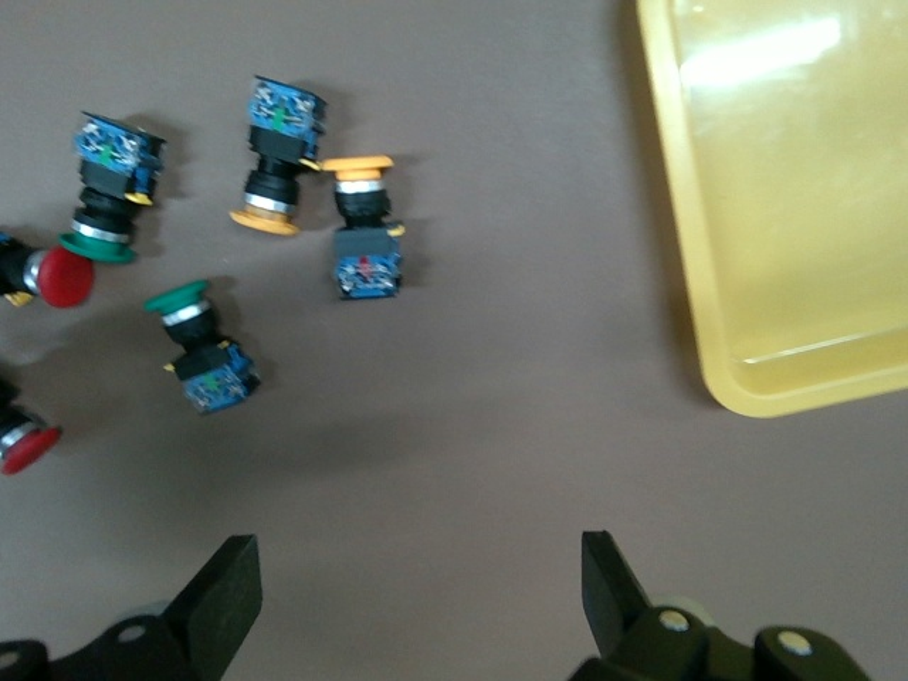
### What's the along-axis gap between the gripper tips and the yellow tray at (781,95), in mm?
151 millimeters.

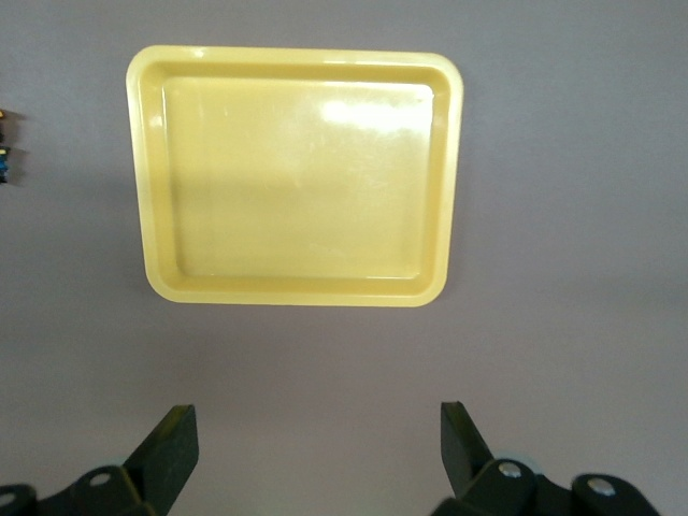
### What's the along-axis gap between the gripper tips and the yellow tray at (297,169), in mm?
308 millimeters.

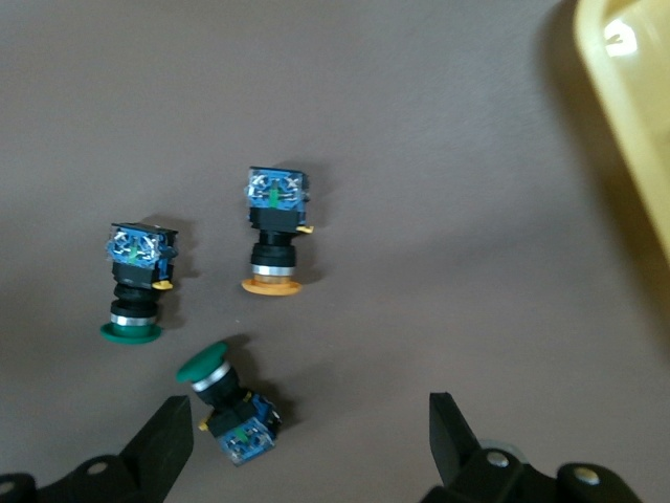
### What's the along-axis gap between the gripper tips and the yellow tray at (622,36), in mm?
96 millimeters.

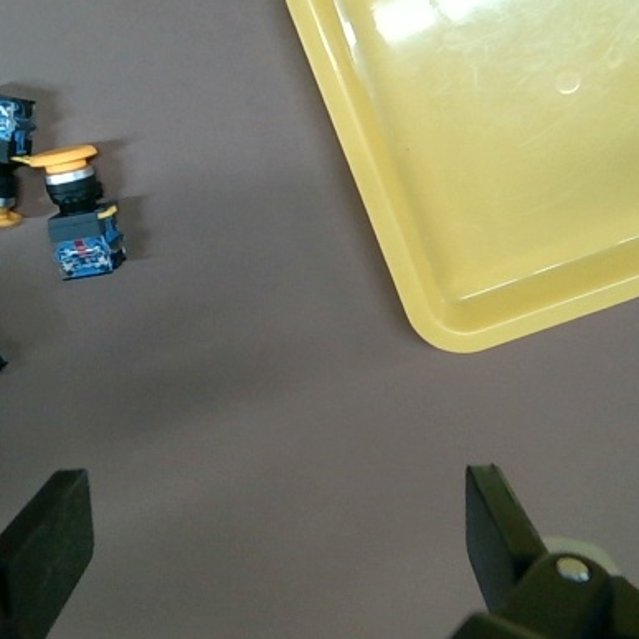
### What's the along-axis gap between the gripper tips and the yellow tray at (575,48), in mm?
224 millimeters.

